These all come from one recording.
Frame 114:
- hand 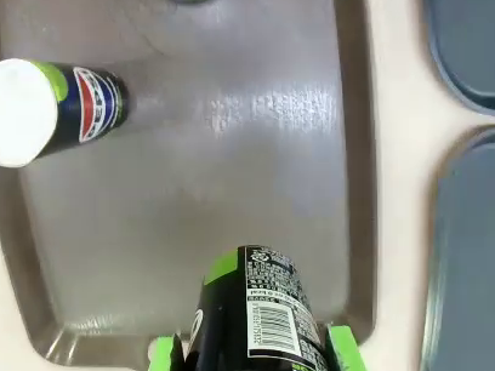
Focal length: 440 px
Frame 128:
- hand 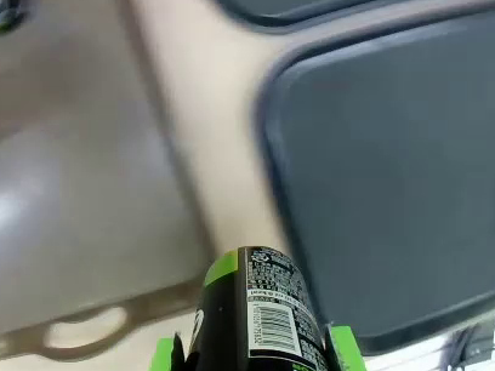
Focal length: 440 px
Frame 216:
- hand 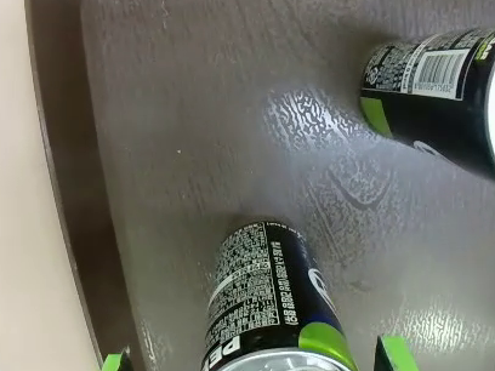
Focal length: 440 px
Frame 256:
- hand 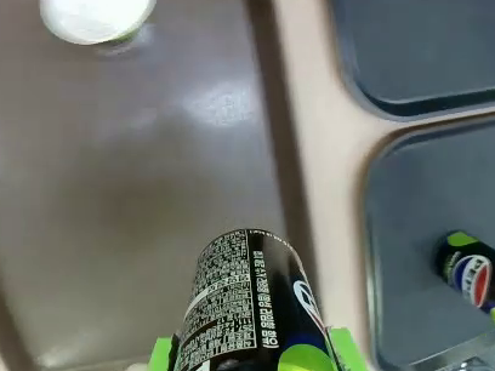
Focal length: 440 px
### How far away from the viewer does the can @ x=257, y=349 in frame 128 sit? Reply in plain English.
The camera depth at the can @ x=257, y=349 in frame 128 is 0.119 m.

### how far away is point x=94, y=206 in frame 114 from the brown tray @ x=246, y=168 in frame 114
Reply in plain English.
Measured point to point, the brown tray @ x=246, y=168 in frame 114 and point x=94, y=206 in frame 114 are 0.120 m apart.

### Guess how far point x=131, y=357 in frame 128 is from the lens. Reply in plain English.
From where the picture was taken, point x=131, y=357 in frame 128 is about 0.374 m away.

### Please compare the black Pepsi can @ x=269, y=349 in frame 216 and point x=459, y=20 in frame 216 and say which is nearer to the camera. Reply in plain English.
Looking at the black Pepsi can @ x=269, y=349 in frame 216 and point x=459, y=20 in frame 216, the camera sits closer to the black Pepsi can @ x=269, y=349 in frame 216.

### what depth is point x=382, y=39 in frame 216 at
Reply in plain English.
Point x=382, y=39 in frame 216 lies at roughly 0.208 m from the camera.

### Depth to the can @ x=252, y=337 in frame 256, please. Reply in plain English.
The can @ x=252, y=337 in frame 256 sits 0.115 m from the camera.

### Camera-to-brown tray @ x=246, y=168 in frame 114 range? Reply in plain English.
The brown tray @ x=246, y=168 in frame 114 appears at a camera distance of 0.315 m.

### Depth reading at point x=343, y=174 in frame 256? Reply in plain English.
In camera coordinates, point x=343, y=174 in frame 256 has a depth of 0.364 m.

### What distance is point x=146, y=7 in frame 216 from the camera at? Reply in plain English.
Point x=146, y=7 in frame 216 sits 0.198 m from the camera.

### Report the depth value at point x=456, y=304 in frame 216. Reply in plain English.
Point x=456, y=304 in frame 216 sits 0.251 m from the camera.

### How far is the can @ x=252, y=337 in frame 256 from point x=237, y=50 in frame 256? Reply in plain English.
A straight line from the can @ x=252, y=337 in frame 256 to point x=237, y=50 in frame 256 would be 0.255 m long.

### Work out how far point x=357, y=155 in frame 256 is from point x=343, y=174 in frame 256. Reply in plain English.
As the crow flies, point x=357, y=155 in frame 256 to point x=343, y=174 in frame 256 is 0.019 m.

